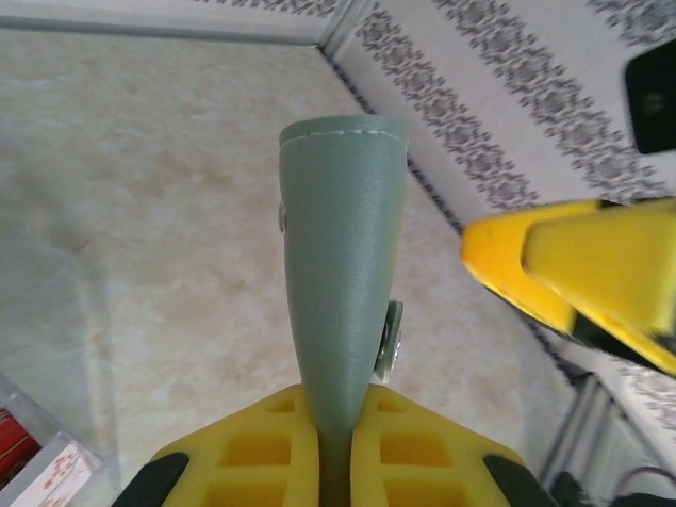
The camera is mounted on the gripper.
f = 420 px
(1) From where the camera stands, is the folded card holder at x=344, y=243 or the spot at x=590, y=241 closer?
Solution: It looks like the folded card holder at x=344, y=243 is nearer.
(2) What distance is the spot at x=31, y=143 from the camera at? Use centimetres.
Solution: 36.8 cm from the camera.
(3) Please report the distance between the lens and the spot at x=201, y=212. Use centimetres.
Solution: It's about 42.9 cm away.
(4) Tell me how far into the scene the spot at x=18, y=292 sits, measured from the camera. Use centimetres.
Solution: It's 30.4 cm away.
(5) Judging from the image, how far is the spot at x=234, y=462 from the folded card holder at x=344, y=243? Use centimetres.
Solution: Just about 4.1 cm.
